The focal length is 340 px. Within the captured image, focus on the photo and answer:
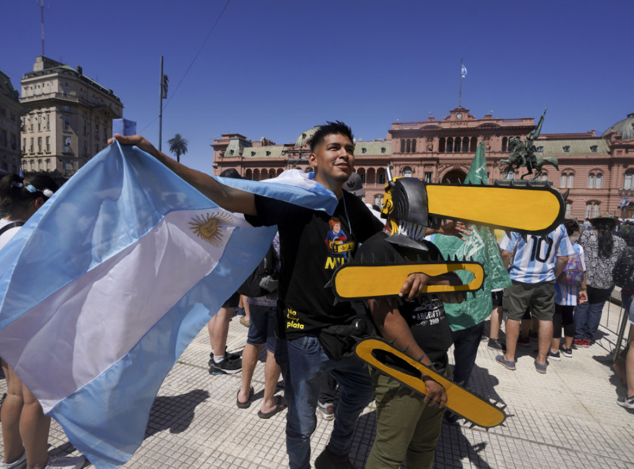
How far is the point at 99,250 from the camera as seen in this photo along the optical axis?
159cm

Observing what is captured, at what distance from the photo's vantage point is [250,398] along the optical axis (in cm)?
313

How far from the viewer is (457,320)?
2.71 metres

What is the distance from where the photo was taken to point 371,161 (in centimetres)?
5222

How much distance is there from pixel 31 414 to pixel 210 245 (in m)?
1.50

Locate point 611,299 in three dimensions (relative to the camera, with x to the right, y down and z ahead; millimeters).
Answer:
(6451, 1418, 7414)

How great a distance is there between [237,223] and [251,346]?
4.86ft

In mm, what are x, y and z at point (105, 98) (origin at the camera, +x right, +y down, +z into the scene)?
(-41788, -26859, 66875)

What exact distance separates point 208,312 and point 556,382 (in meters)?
3.95

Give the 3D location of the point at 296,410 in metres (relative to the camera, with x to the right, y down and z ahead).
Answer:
(-0.12, 1.01, 1.93)

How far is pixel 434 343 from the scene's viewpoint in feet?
5.60

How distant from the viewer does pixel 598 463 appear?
2492 mm

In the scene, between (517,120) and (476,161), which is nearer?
(476,161)

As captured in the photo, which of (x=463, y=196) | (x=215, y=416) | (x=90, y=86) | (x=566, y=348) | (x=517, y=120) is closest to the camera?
(x=463, y=196)

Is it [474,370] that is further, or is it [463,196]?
[474,370]

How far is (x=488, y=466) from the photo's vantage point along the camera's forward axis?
2.43 m

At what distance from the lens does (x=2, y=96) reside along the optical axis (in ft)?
138

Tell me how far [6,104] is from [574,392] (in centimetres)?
6094

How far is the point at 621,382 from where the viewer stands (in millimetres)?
3768

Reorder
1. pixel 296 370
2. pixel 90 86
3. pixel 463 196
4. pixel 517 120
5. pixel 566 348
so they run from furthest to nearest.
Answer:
pixel 90 86 > pixel 517 120 > pixel 566 348 > pixel 296 370 > pixel 463 196

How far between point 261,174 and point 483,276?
193ft

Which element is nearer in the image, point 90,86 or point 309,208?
point 309,208

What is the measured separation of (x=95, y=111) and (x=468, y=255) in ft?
245
